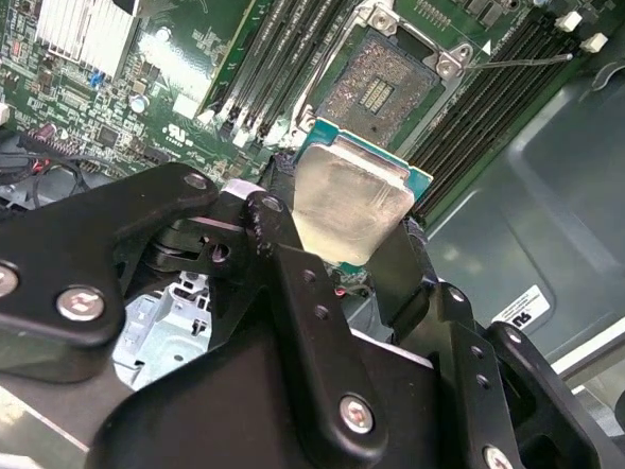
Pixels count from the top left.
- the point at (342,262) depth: 6.4in.
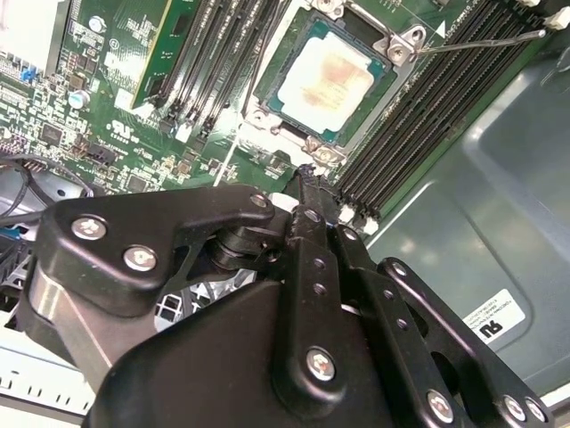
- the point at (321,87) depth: 7.7in.
